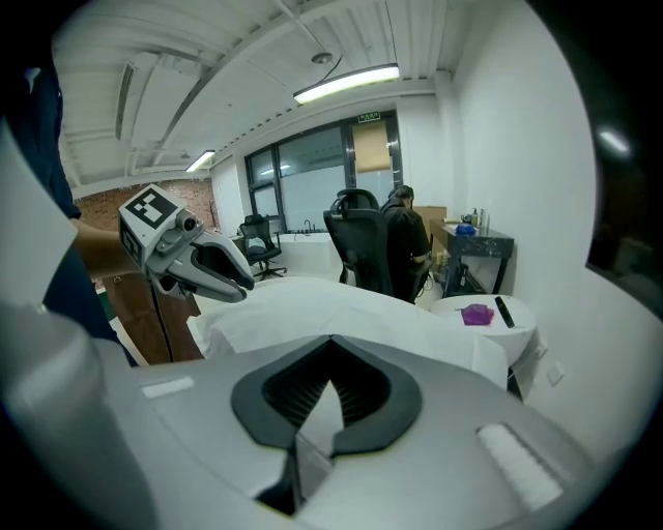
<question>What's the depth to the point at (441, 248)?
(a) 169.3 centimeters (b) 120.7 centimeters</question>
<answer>(a) 169.3 centimeters</answer>
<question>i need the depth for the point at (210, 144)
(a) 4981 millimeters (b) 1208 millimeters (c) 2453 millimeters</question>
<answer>(c) 2453 millimeters</answer>
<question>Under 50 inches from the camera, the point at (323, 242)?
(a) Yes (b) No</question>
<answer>(b) No</answer>
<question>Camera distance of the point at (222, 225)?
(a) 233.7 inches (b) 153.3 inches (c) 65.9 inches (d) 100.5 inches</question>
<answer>(b) 153.3 inches</answer>
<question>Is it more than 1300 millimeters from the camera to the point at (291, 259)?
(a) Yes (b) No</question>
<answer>(a) Yes</answer>
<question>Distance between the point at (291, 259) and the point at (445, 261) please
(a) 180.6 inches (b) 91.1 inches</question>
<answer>(b) 91.1 inches</answer>
